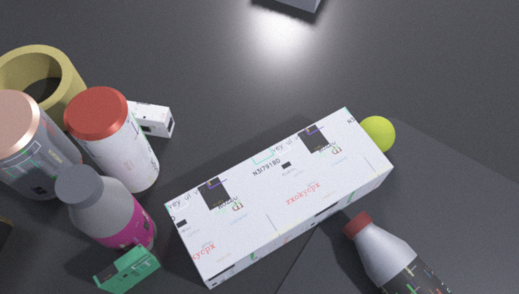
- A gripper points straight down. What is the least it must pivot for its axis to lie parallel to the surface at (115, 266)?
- 90 deg.
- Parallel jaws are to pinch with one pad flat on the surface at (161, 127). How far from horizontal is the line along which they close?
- 0 deg.
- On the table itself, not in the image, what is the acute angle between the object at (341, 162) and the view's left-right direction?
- 31 deg.
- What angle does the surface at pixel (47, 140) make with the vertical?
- 0 deg.
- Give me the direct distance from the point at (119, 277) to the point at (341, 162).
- 23.2 centimeters.
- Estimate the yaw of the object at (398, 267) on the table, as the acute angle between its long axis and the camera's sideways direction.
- 53 deg.
